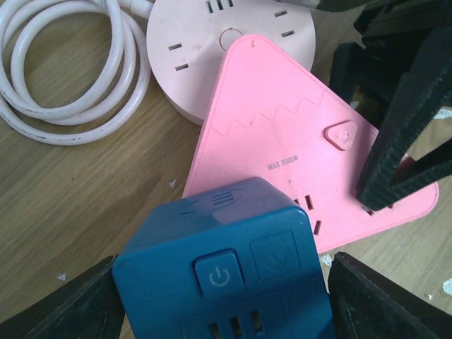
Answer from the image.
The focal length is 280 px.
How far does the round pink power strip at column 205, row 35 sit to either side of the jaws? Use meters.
Left: 0.012 meters.
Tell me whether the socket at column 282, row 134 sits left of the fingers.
No.
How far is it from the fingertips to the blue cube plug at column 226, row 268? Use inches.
0.8 inches.
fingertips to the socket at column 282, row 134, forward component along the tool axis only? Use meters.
0.057 meters.
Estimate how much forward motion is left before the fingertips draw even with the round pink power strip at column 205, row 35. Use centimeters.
10.9 centimeters.
